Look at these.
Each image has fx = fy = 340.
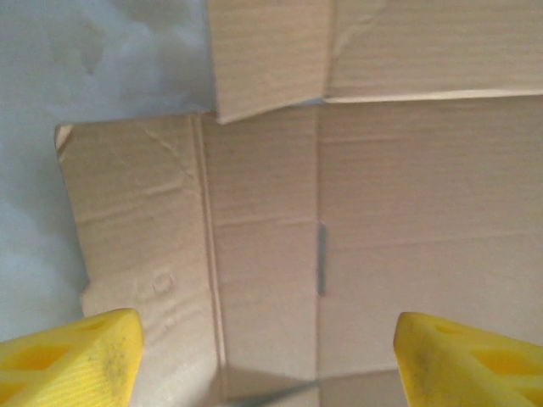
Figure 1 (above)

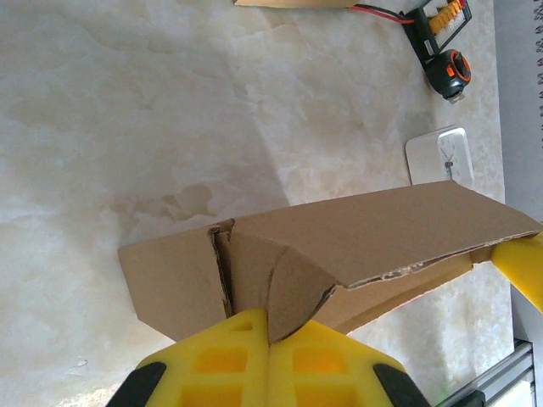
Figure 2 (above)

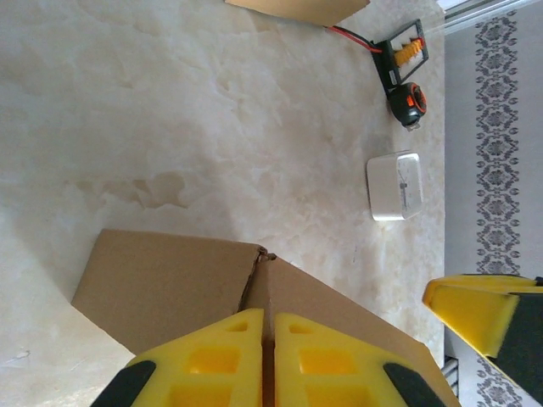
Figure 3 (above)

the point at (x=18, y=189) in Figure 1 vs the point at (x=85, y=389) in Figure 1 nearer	the point at (x=85, y=389) in Figure 1
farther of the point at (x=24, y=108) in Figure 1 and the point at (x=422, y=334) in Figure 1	the point at (x=24, y=108) in Figure 1
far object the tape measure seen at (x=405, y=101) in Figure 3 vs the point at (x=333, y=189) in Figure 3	the tape measure seen at (x=405, y=101) in Figure 3
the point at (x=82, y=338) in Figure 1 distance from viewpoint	0.073 meters
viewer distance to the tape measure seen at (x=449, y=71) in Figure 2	0.423 meters
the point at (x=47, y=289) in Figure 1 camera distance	0.133 meters
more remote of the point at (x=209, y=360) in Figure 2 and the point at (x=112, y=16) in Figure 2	the point at (x=112, y=16) in Figure 2
